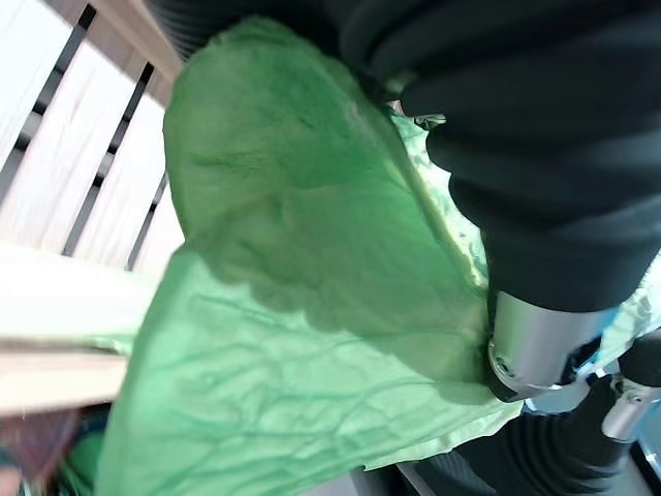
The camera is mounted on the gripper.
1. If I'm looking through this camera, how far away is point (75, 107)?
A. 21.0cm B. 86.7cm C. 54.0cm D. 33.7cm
D
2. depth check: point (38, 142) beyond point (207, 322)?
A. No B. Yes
B
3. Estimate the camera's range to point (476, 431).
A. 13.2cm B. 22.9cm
A
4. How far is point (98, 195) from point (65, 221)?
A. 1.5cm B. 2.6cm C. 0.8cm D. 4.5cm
D
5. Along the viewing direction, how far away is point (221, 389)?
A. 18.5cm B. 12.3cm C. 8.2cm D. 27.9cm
C
